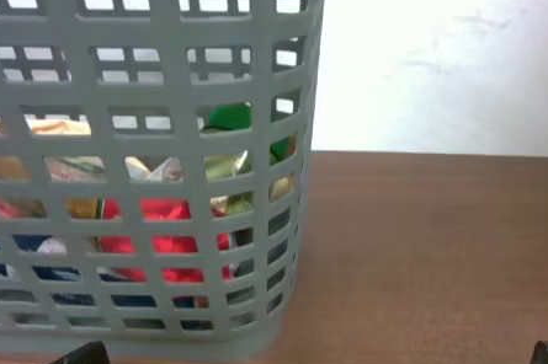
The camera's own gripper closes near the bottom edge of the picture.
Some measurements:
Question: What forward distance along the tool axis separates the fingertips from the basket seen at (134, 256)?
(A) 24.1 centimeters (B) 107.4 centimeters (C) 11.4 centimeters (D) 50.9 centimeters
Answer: C

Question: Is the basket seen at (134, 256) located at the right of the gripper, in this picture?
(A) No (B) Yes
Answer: A

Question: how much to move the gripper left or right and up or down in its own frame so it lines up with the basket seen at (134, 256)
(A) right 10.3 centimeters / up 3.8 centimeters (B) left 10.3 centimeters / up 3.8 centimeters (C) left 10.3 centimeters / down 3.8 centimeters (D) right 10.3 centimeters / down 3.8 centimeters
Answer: C

